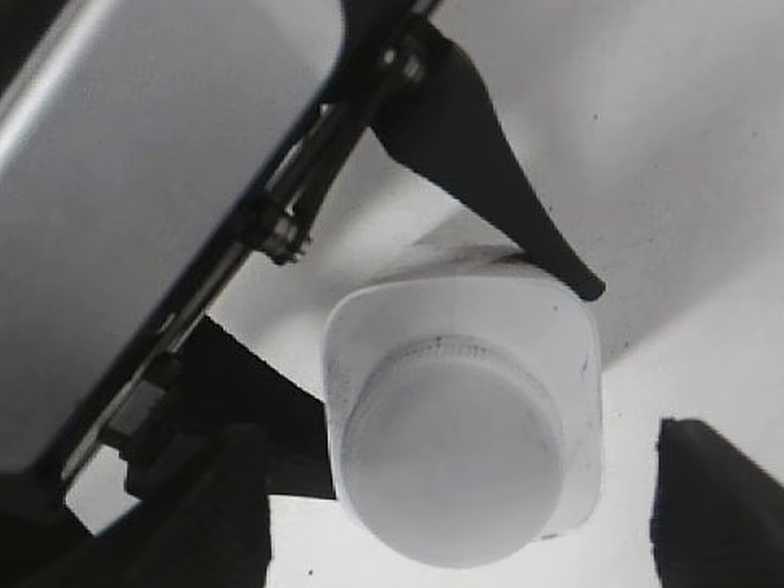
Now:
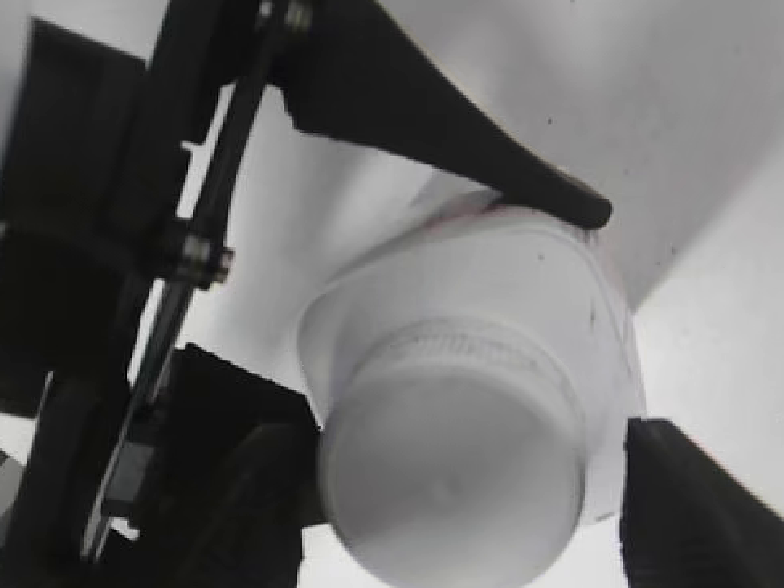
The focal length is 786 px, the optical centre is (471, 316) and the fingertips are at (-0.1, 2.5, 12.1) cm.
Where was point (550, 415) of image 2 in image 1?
[549, 429]
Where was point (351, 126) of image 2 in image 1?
[432, 167]
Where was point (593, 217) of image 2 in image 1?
[590, 291]
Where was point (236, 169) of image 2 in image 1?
[333, 176]
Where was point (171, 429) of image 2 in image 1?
[183, 379]
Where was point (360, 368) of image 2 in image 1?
[391, 359]
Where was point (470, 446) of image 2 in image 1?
[479, 438]
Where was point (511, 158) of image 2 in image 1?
[541, 226]
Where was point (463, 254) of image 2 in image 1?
[491, 291]
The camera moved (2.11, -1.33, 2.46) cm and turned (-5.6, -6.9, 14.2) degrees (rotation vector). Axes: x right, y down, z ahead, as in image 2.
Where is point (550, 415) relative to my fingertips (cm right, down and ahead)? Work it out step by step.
In image 1: (549, 429)
Lens distortion: small
Corrected for the turn = (549, 429) rotated by (5.6, 6.9, -14.2) degrees = (661, 319)
Parallax in x = 661 - 550 = 111 px
Pixels from centre = 661 - 471 = 190 px
Depth = (focal length * move right - pixels from centre * move ahead) / parallax = (786 * 2.11 - 190 * 2.46) / 111 = (1658.46 - 467.4) / 111 = 1191.06 / 111 = 10.7 cm
Right of the camera = (x - centre x) * depth / focal length = (550 - 471) * 10.7 / 786 = 1.1 cm
Down from the camera = (y - centre y) * depth / focal length = (415 - 316) * 10.7 / 786 = 1.3 cm
From the fingertips = (right, down, depth) - fingertips = (1.1, 1.3, 10.7) - (-0.1, 2.5, 12.1) = (1.2, -1.2, -1.4) cm
Between the fingers? maybe
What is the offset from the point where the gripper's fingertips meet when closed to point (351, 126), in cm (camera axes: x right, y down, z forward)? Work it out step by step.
In image 1: (432, 167)
Lens distortion: small
Corrected for the turn = (432, 167) rotated by (5.6, 6.9, -14.2) degrees = (480, 89)
Parallax in x = 480 - 351 = 129 px
Pixels from centre = 480 - 471 = 9 px
Depth = (focal length * move right - pixels from centre * move ahead) / parallax = (786 * 2.11 - 9 * 2.46) / 129 = (1658.46 - 22.14) / 129 = 1636.32 / 129 = 12.7 cm
Right of the camera = (x - centre x) * depth / focal length = (351 - 471) * 12.7 / 786 = -1.9 cm
Down from the camera = (y - centre y) * depth / focal length = (126 - 316) * 12.7 / 786 = -3.1 cm
From the fingertips = (right, down, depth) - fingertips = (-1.9, -3.1, 12.7) - (-0.1, 2.5, 12.1) = (-1.8, -5.6, 0.6) cm
Between the fingers? no
